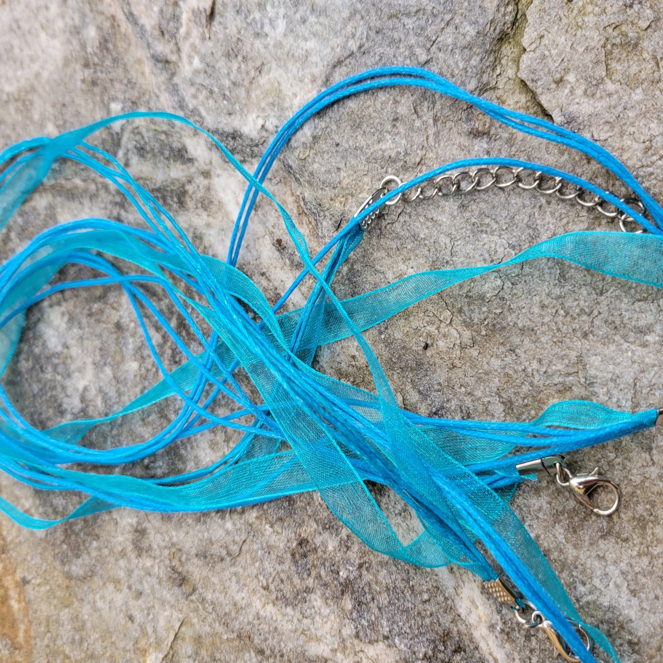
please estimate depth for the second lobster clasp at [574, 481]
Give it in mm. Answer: 170 millimetres.
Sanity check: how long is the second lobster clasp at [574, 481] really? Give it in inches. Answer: 0.8 inches.
